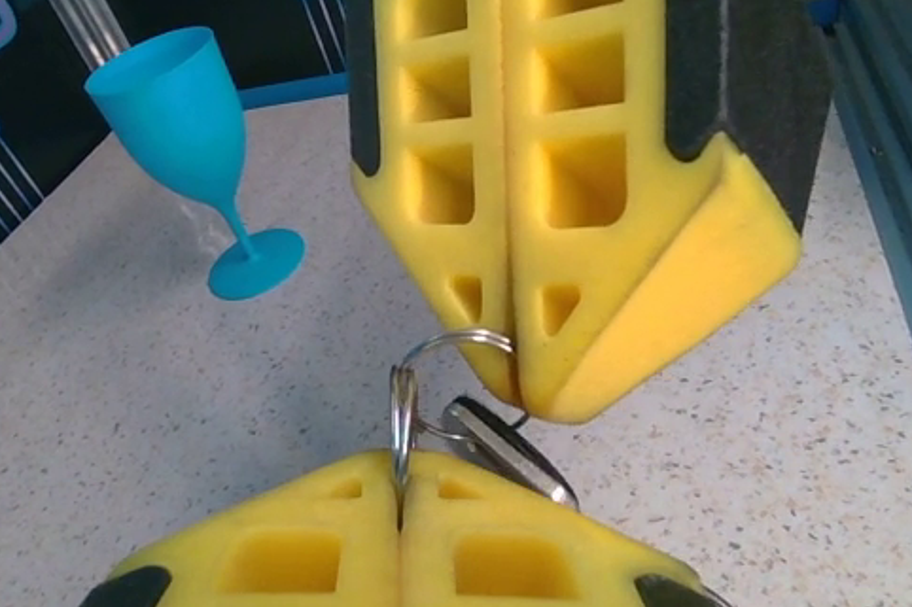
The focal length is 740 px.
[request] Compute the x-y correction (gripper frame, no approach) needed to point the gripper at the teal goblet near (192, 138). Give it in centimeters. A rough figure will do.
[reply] Go 13 cm left and 8 cm down.
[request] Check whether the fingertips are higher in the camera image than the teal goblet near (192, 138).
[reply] No.
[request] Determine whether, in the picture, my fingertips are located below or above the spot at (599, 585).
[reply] The fingertips appear above the spot at (599, 585) in the picture.
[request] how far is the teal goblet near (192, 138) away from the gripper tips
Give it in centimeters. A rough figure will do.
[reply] It's 37 cm.
